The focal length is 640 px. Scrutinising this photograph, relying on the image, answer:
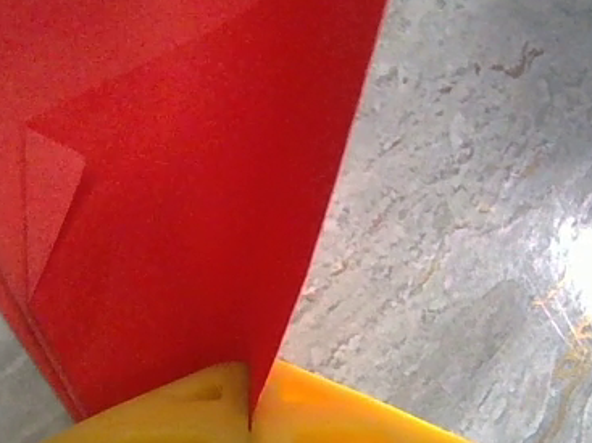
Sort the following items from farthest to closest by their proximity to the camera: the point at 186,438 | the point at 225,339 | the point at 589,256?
the point at 589,256
the point at 225,339
the point at 186,438

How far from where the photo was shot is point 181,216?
0.294ft

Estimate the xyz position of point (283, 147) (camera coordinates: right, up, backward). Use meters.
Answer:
(-0.002, 0.011, -0.096)

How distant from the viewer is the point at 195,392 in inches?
3.23

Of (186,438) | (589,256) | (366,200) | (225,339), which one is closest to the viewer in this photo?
(186,438)

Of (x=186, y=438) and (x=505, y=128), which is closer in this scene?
(x=186, y=438)

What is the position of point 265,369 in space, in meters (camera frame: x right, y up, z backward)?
(-0.004, -0.020, -0.087)

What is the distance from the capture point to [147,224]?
0.087 meters

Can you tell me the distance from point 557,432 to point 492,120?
7.6 cm

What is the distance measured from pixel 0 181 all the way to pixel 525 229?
4.18 inches

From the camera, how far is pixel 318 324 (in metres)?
0.111

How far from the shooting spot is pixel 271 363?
8.9 cm

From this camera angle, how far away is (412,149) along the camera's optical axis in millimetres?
118

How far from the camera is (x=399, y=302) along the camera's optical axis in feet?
0.397

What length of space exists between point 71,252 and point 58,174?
0.011 metres

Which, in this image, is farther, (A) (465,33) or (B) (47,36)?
(A) (465,33)

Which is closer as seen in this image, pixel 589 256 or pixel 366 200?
pixel 366 200

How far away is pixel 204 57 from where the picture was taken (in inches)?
3.52

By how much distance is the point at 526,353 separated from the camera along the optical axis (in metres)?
0.145

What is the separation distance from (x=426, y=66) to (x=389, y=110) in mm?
12

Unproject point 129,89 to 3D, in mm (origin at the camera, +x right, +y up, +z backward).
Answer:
(-23, 18, -85)

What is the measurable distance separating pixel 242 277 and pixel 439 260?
0.048m

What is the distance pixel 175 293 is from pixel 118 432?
23mm
